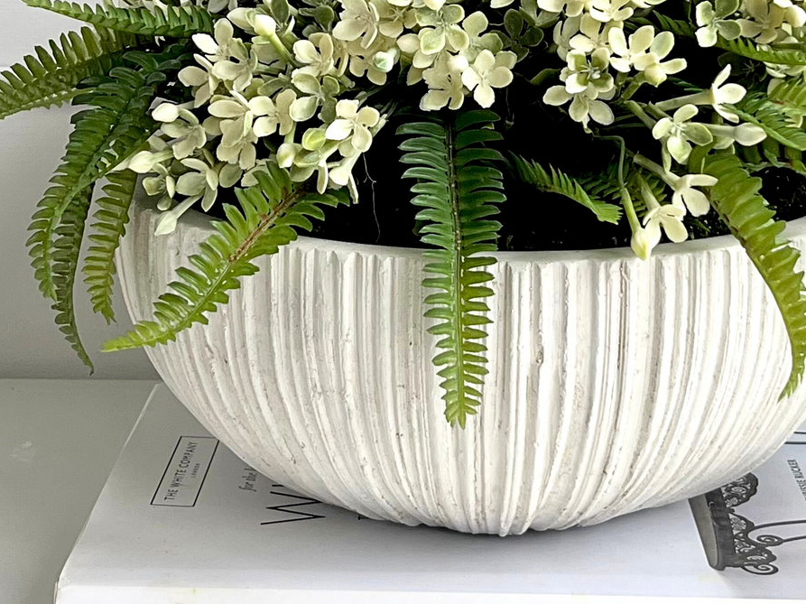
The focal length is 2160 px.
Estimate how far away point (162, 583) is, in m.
0.743
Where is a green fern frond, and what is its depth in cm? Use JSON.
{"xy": [455, 243], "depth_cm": 67.3}
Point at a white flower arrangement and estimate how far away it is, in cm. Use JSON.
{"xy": [511, 65], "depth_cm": 71.4}
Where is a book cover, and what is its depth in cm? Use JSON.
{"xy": [485, 596], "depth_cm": 73.9}
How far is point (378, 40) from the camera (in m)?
0.705
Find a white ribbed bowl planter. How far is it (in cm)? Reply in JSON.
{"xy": [549, 389], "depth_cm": 70.2}
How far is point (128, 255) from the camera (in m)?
0.759
